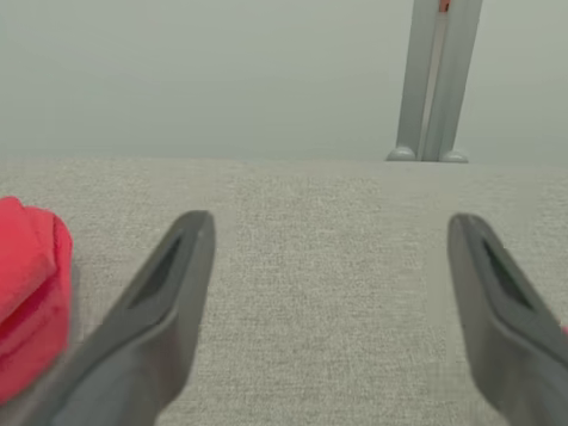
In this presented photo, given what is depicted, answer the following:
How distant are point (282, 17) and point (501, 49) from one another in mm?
275

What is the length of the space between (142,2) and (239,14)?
11.3 centimetres

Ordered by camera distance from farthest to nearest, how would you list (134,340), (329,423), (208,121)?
(208,121), (329,423), (134,340)

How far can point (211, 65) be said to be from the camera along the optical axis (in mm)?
724

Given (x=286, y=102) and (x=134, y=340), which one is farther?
(x=286, y=102)

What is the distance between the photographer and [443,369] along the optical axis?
0.261 m

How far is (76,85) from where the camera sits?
0.733 m

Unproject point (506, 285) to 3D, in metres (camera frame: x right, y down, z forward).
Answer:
(0.035, 0.011, 0.090)

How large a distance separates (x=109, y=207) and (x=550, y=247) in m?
0.278

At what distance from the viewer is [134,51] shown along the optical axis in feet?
2.337

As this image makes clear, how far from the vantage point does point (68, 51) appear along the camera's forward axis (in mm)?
710

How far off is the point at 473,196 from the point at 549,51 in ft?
1.355

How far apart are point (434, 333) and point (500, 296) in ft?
0.674

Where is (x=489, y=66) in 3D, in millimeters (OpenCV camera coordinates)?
(260, -186, 721)

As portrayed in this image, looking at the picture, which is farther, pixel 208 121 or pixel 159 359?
pixel 208 121

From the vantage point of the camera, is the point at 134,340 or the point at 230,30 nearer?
the point at 134,340

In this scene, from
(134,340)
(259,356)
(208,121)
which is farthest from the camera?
(208,121)

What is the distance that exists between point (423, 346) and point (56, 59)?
611mm

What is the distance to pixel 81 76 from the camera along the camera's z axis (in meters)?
0.727

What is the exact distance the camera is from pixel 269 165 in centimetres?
44.9

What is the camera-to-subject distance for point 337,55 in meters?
0.721

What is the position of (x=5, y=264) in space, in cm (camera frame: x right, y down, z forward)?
(-10.4, 1.9, 22.2)

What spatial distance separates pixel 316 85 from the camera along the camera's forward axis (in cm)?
74.0
